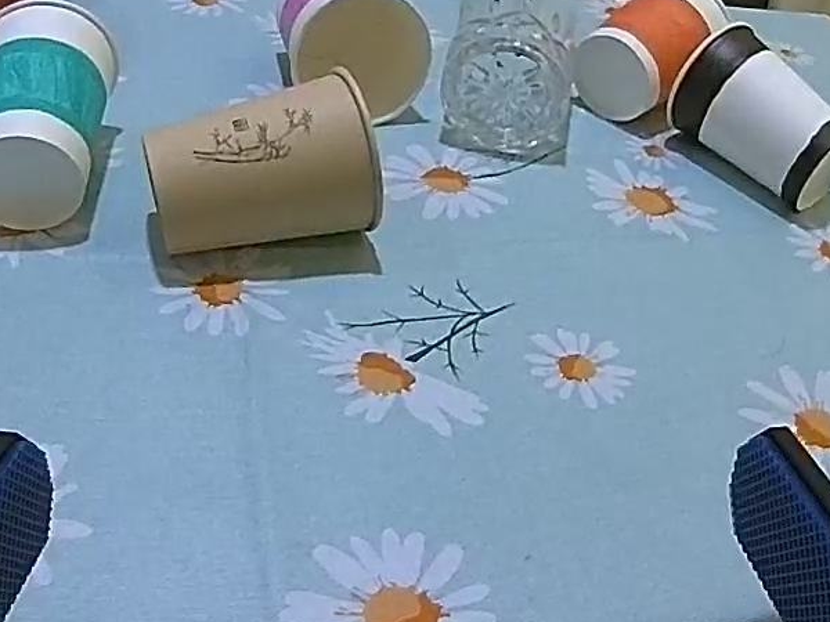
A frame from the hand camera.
Any idea how wide the tan paper cup at (289, 161) is? A rough figure will do.
Around 57 mm across.
What's the span of the tan paper cup at (289, 161) along its longest direction? A rough figure will do.
Approximately 89 mm.
